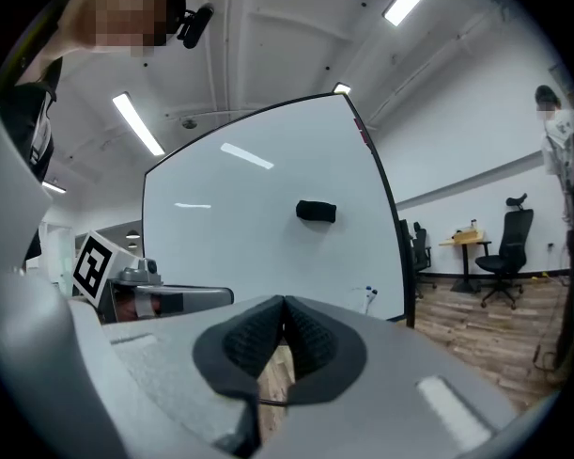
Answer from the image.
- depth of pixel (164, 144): 197 centimeters.
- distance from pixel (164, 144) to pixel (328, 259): 342 centimeters.
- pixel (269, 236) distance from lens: 46 centimeters.
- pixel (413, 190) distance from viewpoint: 194 centimeters.
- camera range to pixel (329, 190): 43 centimeters.
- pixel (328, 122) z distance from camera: 45 centimeters.
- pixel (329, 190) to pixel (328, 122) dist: 28 centimeters.
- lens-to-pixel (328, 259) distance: 42 centimeters.
